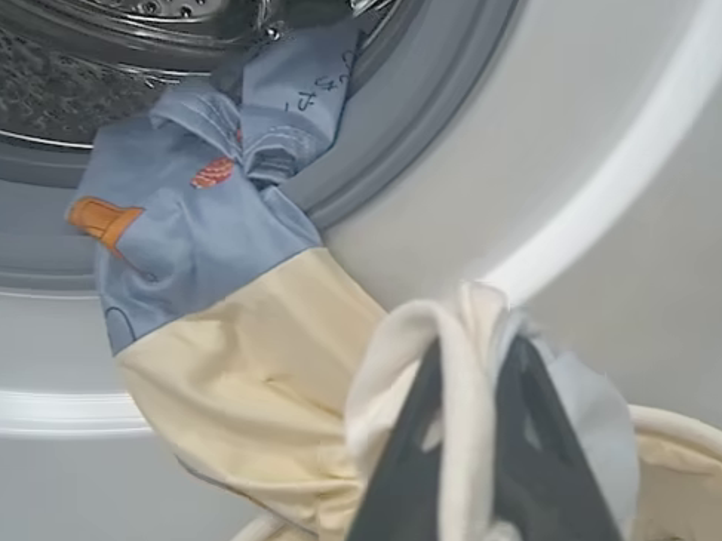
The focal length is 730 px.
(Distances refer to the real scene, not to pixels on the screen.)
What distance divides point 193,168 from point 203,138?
0.014 m

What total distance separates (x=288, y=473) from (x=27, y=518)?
0.187 metres

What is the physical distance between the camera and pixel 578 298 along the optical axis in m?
0.313

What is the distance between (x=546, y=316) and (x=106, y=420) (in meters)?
0.214

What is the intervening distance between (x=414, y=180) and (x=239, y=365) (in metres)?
0.104

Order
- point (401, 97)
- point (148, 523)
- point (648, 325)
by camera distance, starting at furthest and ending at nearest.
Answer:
point (148, 523), point (648, 325), point (401, 97)

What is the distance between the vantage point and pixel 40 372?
0.359 metres

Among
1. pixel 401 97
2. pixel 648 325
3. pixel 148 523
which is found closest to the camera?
pixel 401 97

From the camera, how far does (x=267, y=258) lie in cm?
29.0

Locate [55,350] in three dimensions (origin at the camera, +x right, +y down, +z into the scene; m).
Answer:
(-0.134, 0.037, 0.352)

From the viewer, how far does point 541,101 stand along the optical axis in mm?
265

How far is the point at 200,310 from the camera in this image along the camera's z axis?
0.300 metres

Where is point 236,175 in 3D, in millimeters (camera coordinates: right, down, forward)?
(-47, -36, 296)

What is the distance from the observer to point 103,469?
38.8 cm

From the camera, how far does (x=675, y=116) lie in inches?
9.95

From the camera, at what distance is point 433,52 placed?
0.815 feet

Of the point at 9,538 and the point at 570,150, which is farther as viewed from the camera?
the point at 9,538

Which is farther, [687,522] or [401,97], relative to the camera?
[687,522]

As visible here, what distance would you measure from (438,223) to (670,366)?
0.507ft

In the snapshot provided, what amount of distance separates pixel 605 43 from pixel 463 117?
59 millimetres

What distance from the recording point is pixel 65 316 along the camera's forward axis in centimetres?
33.9

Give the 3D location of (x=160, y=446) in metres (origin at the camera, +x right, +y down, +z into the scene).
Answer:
(-0.096, 0.088, 0.377)
